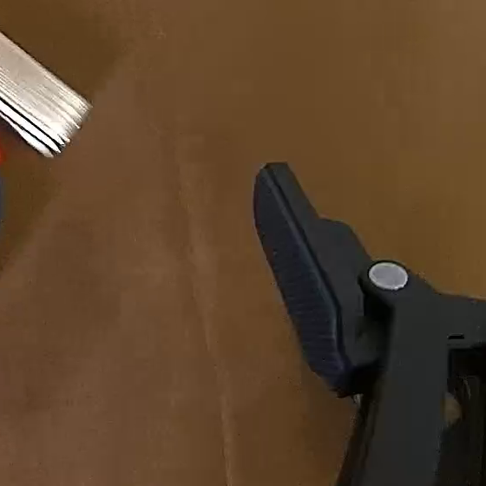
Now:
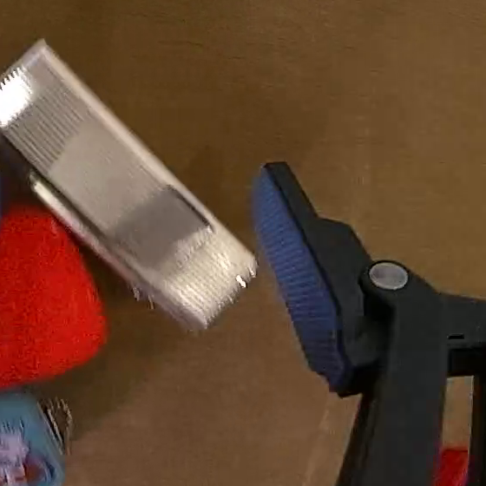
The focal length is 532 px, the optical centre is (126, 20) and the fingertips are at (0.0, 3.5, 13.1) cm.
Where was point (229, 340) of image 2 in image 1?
[89, 169]
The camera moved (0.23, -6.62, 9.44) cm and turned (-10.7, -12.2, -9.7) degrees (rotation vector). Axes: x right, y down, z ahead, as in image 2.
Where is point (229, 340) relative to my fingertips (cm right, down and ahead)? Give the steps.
In image 1: (89, 169)
Lens distortion: too large to triangulate
Depth ≈ 15.4 cm
Right of the camera ≈ 3.5 cm
Down from the camera ≈ 10.8 cm
From the fingertips = (right, down, depth) − fingertips = (3.5, 10.8, 15.4) − (0.0, 3.5, 13.1) = (3.5, 7.3, 2.3) cm
Is that point where the fingertips would close? no
